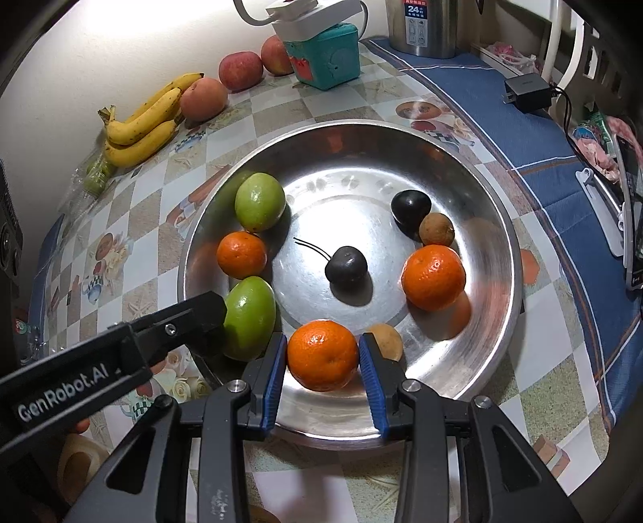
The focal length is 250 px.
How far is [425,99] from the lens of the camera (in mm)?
217

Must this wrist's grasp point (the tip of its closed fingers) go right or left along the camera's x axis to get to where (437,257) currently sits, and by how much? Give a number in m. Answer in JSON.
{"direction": "right", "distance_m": 0.064}

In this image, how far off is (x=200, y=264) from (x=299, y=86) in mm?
282

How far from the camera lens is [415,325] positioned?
15.0 centimetres

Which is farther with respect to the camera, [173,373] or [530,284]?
[173,373]

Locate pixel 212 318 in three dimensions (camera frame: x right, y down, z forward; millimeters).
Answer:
(-56, 21, 118)

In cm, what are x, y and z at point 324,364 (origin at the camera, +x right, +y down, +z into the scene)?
(0.2, 4.0, 10.9)

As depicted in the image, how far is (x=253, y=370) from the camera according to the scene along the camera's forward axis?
0.300 feet

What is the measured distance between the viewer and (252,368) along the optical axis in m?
0.093

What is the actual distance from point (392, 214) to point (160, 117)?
370 mm

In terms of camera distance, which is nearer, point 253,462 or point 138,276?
point 253,462

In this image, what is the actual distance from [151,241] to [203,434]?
24.5 cm

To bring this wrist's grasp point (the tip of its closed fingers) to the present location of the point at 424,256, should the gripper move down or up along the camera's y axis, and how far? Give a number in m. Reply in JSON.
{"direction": "up", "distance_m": 0.048}

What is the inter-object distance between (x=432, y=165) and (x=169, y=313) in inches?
7.81

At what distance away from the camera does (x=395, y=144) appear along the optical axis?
0.568ft

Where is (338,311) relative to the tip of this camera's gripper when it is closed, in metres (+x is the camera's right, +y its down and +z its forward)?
(0.011, -0.013, 0.035)

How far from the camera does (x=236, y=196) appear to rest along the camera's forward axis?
0.177m

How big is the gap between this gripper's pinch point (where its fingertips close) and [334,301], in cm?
4.4

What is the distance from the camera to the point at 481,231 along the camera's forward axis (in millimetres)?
143

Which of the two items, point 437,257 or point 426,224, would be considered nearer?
point 437,257

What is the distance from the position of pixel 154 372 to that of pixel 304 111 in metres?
0.318

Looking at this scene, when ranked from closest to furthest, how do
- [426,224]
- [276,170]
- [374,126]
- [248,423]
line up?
[248,423] → [426,224] → [374,126] → [276,170]

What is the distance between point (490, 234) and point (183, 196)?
293mm

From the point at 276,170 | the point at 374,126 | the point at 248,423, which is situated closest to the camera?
the point at 248,423

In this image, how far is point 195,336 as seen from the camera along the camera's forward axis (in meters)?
0.109

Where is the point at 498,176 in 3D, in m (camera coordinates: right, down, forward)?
(0.165, -0.093, 0.170)

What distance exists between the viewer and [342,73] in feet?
0.778
